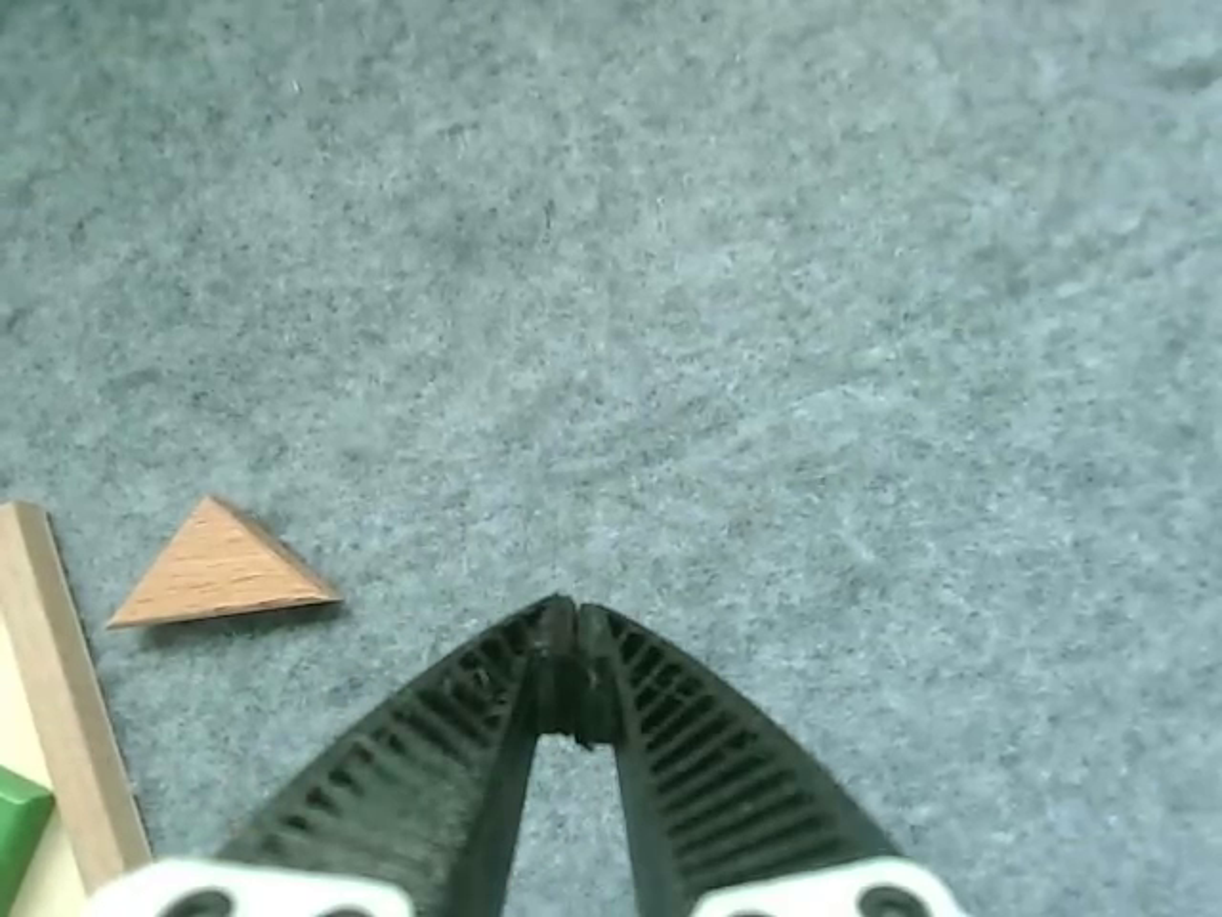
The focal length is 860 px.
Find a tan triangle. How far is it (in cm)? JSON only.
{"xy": [222, 564], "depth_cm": 17.4}
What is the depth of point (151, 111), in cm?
20.8
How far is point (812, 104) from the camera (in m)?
0.19
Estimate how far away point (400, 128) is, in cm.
19.8
